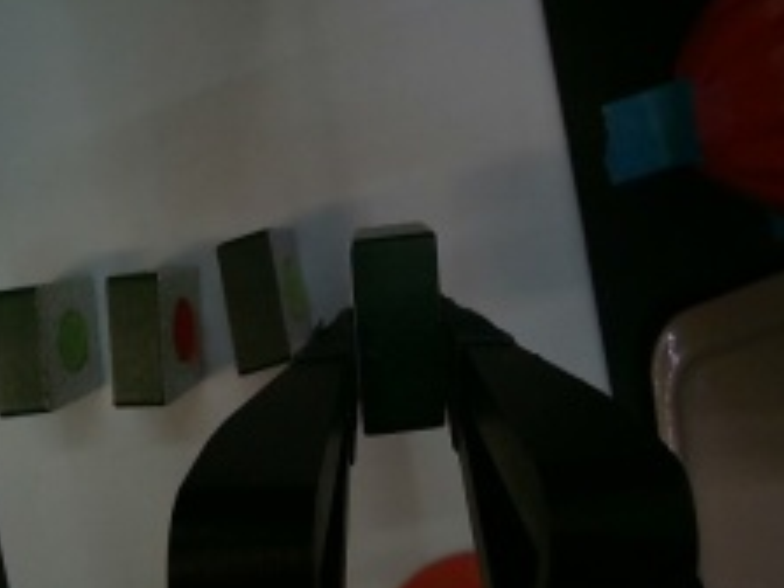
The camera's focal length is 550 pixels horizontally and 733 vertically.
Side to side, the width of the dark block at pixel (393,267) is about 1.8 centimeters.
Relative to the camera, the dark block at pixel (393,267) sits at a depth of 12.0 centimeters.
